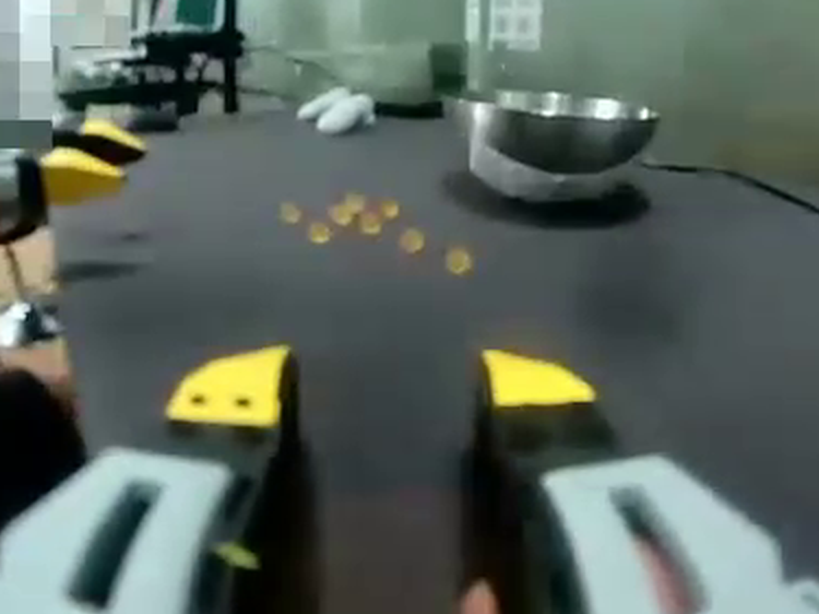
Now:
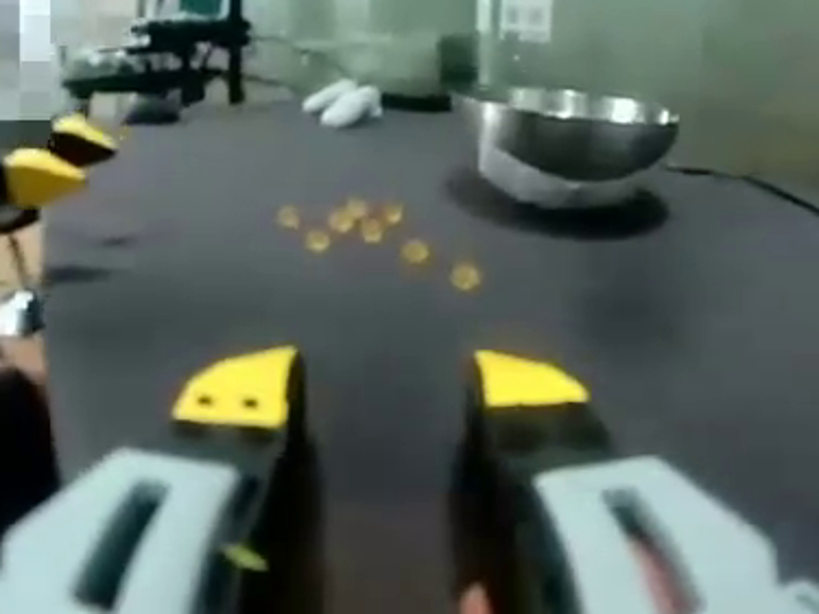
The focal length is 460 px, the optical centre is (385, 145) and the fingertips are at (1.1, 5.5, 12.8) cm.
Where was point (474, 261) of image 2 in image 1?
[468, 247]
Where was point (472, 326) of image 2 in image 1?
[478, 325]
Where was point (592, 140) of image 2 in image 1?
[576, 136]
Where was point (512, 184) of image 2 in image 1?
[500, 180]
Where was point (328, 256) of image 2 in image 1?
[329, 247]
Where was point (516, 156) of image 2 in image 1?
[504, 153]
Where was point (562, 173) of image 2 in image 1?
[547, 168]
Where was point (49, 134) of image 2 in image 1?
[69, 135]
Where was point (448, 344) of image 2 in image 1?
[454, 342]
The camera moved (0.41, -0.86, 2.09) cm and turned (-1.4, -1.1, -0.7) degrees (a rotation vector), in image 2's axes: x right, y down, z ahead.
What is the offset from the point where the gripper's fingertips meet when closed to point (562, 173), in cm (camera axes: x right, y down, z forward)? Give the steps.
Same point in image 1: (547, 168)
Lens distortion: small
With the camera's turn undone = (547, 168) rotated by (1.4, 1.1, 0.7) degrees = (557, 159)
Disparity in y = 159 − 173 = -14 px
Pixels from centre = 159 − 145 = 14 px
Depth = (focal length × move down − pixels from centre × move ahead) ÷ disparity = (460 × (-0.86) − 14 × 2.09) ÷ (-14) = (-395.6 − 29.26) ÷ (-14) = -424.86 ÷ (-14) = 30.3 cm
Right of the camera ≈ 12.4 cm
Down from the camera ≈ 2.0 cm
From the fingertips = (right, down, depth) − fingertips = (12.4, 2.0, 30.3) − (1.1, 5.5, 12.8) = (11.3, -3.5, 17.5) cm
If I closed now, would that point be between the fingertips? no
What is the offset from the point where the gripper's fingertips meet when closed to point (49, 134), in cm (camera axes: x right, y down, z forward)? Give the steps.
Same point in image 1: (69, 135)
Lens distortion: too large to triangulate
Estimated depth ≈ 24.3 cm
Right of the camera ≈ -22.1 cm
Down from the camera ≈ -0.7 cm
From the fingertips = (right, down, depth) − fingertips = (-22.1, -0.7, 24.3) − (1.1, 5.5, 12.8) = (-23.2, -6.2, 11.5) cm
If I closed now, would that point be between the fingertips? no
